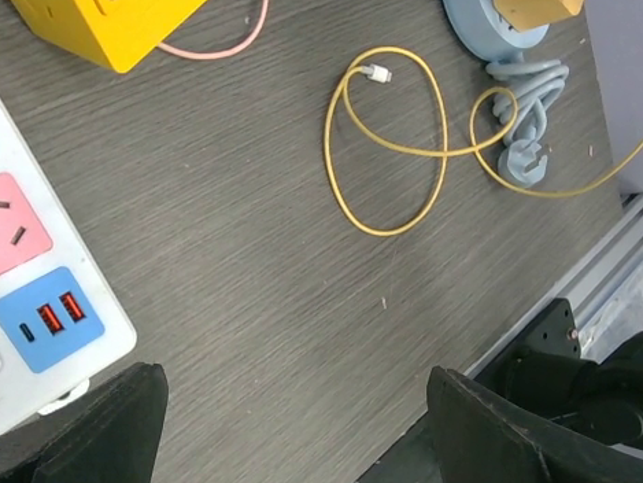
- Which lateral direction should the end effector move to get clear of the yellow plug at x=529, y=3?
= left
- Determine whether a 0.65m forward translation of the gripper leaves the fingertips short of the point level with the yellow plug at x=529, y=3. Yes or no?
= no
